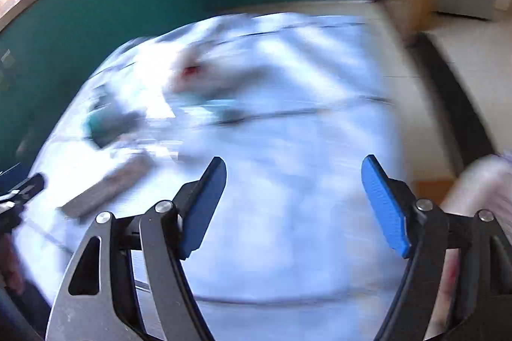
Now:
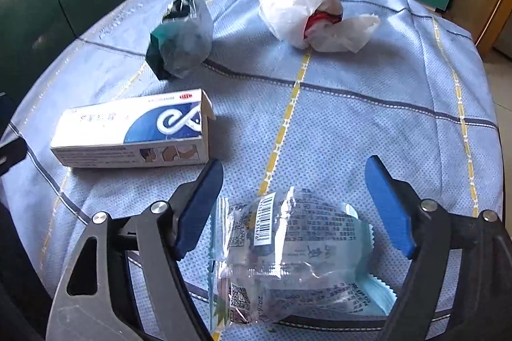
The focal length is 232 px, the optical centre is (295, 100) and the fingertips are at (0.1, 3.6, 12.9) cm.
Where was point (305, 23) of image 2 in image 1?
[181, 81]
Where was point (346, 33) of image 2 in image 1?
[216, 75]
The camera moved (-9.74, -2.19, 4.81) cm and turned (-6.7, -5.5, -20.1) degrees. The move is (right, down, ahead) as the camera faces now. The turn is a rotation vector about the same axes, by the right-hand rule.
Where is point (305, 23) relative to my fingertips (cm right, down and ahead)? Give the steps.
In image 1: (181, 81)
Lens distortion: too large to triangulate
Depth ≈ 18.6 cm
Right of the camera ≈ 0.8 cm
Down from the camera ≈ -6.4 cm
From the fingertips = (right, down, depth) - fingertips = (0.8, -6.4, 18.6) - (0.1, 3.6, 12.9) = (0.7, -10.0, 5.7) cm
Between the fingers? no
